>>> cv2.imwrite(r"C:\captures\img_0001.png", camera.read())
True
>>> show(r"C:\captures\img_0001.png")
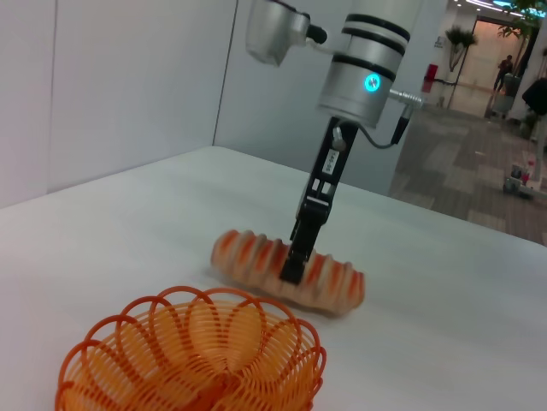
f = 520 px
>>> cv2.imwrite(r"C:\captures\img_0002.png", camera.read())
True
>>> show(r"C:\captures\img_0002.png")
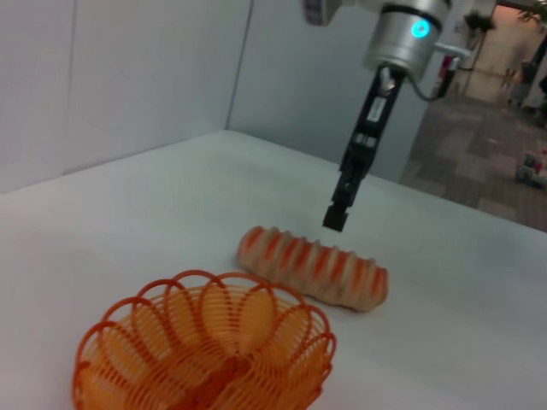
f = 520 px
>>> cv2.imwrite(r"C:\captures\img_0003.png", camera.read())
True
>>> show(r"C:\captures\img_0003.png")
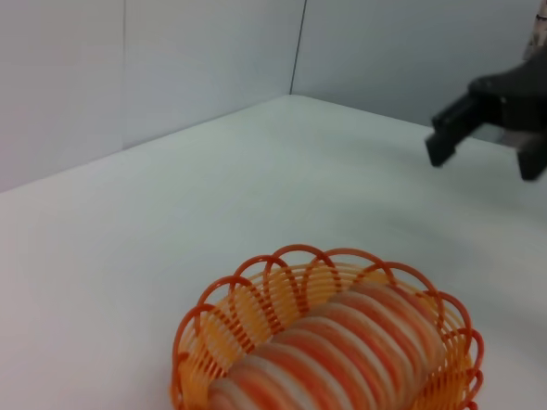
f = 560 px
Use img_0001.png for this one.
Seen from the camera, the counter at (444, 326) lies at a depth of 0.470 meters.
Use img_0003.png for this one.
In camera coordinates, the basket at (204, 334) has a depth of 0.267 meters.
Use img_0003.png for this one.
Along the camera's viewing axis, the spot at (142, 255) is 0.387 meters out.
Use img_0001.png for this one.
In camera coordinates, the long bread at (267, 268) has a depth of 0.446 meters.
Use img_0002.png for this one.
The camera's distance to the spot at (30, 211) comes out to 0.495 meters.
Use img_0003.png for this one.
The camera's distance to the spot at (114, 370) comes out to 0.285 meters.
